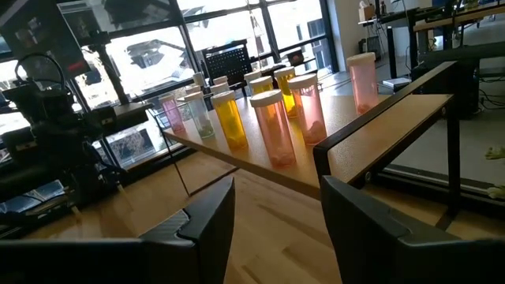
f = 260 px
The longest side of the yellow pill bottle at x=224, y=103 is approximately 2.5 inches.
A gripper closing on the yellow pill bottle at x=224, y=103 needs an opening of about 0.9 inches.
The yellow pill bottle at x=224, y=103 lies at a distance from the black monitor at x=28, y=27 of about 47.4 inches.
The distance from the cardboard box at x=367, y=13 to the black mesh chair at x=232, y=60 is 75.6 inches.
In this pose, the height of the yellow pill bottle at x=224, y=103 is 2.2 inches.
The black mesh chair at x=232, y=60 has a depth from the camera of 96.2 inches.
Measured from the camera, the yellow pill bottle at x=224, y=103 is 10.7 inches away.
